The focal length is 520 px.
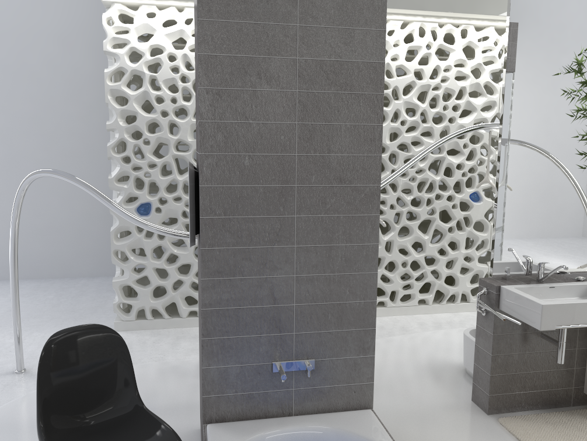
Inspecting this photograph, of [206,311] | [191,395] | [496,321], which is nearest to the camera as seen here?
[206,311]

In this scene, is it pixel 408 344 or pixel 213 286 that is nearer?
pixel 213 286

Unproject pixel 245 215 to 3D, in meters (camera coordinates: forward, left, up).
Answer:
(2.22, 0.20, 0.02)

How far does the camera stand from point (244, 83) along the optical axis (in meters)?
2.14

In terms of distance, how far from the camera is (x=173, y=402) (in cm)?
343

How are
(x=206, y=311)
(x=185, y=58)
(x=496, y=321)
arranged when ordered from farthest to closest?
(x=185, y=58), (x=496, y=321), (x=206, y=311)

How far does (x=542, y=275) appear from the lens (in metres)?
3.29

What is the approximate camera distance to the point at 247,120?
2161 millimetres

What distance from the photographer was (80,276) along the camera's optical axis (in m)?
7.17

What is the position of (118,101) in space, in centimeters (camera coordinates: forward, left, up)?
(495, 167, 113)

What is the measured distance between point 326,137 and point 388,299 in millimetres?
3736

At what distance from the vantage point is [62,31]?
6.69 m

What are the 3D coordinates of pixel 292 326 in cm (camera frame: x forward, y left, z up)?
(233, 1, -47)

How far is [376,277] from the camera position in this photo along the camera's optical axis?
2.37 meters

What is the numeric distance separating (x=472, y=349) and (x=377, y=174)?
6.85 feet

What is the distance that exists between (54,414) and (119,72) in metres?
3.60

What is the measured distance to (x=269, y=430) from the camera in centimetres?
225

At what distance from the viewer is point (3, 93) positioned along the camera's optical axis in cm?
666

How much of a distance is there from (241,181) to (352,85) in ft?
2.07

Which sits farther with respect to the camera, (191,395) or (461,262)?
(461,262)

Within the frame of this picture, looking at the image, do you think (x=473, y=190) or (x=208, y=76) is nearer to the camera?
(x=208, y=76)

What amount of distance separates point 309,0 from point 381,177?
3.45m

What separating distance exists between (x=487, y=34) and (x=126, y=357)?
4.91 m
